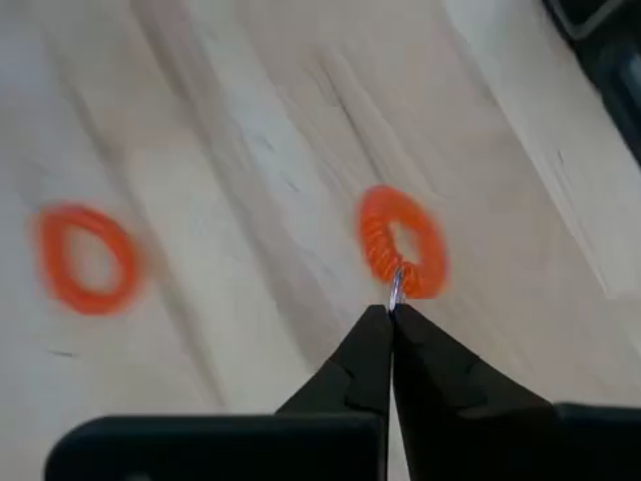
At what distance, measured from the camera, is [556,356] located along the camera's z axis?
0.196 metres

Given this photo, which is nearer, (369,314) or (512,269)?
(369,314)

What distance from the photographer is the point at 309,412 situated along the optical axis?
5.8cm

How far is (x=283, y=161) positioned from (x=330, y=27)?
72 millimetres

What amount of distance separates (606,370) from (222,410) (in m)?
0.183

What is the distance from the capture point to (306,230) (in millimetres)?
211

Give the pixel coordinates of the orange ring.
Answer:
(401, 257)

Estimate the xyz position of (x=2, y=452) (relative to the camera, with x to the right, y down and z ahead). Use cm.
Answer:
(-15.4, 10.3, 21.5)

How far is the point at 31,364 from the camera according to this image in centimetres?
21.7

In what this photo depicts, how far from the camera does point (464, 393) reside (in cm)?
6.2

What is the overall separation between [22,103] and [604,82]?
293mm

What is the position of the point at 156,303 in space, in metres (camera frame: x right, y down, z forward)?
(-0.080, 0.031, 0.215)

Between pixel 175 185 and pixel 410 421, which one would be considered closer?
pixel 410 421

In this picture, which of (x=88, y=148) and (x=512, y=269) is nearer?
(x=512, y=269)

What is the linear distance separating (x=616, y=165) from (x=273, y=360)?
0.190m

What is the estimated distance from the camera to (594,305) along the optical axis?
0.197 meters

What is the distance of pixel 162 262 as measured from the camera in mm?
216

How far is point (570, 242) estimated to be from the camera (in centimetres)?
20.0
